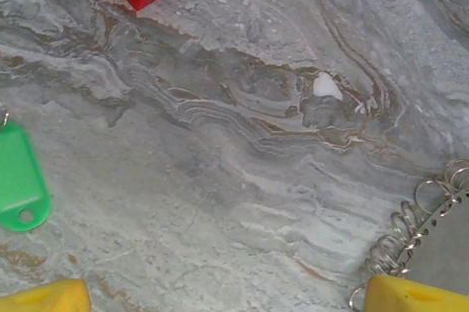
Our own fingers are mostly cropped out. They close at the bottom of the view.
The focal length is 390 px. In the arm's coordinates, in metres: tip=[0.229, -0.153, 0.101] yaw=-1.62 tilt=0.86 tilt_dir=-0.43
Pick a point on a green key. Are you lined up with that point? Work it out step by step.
Green key: pixel (11, 175)
Where the gripper would land if lowered vertically: (147, 294)
Gap right in the image ~ -0.060 m
Gap up in the image ~ 0.047 m
Image right, in the arm's axes = (cos(yaw), sin(yaw)) = (cos(-1.62), sin(-1.62)) = (-0.049, -0.999)
Image up, in the arm's axes = (-sin(yaw), cos(yaw)) = (0.999, -0.049)
Move = gap right * image right + gap up * image up = -0.060 * (-0.049, -0.999) + 0.047 * (0.999, -0.049) = (0.050, 0.058) m
New position = tip + move = (0.229, -0.153) + (0.050, 0.058) = (0.279, -0.095) m
Length of the move = sqrt(0.050**2 + 0.058**2) = 0.077 m
Lined up (within 0.02 m)? 0.077 >= 0.02, so no
